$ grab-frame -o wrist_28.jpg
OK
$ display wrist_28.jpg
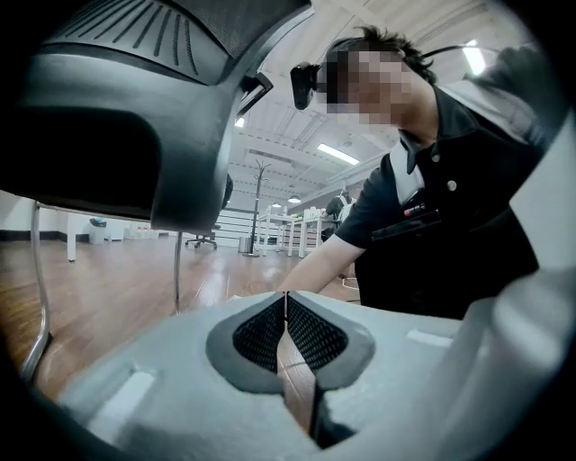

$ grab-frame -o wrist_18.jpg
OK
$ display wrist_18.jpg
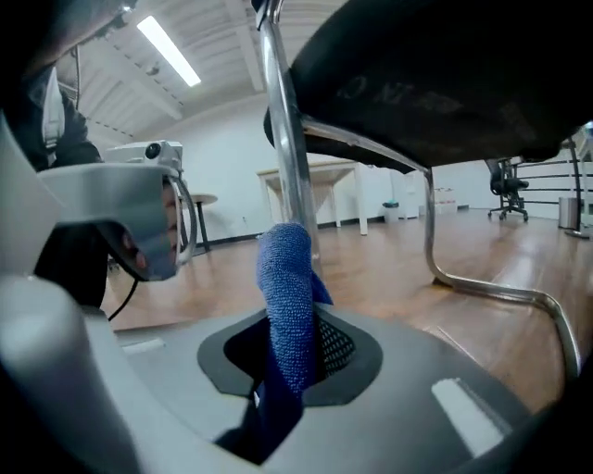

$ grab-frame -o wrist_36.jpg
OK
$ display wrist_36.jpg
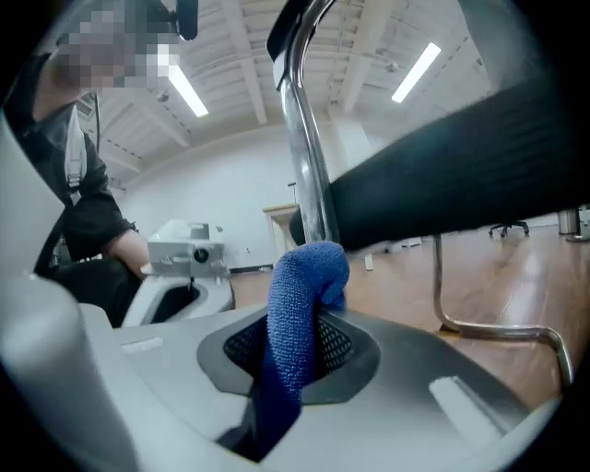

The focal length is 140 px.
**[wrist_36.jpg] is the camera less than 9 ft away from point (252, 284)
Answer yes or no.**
yes

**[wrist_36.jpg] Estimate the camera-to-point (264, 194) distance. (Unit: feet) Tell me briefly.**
Close to 7.5 ft.

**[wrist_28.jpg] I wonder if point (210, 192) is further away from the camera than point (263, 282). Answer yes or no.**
no

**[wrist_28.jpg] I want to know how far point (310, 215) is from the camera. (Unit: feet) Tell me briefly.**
Its depth is about 9.1 ft.

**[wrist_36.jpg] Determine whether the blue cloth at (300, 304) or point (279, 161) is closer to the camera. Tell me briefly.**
The blue cloth at (300, 304) sits closer.

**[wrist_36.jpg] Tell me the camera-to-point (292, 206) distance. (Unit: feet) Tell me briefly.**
I'd say 4.3 ft.

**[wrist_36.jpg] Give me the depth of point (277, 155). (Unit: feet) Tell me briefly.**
7.5 ft or so.

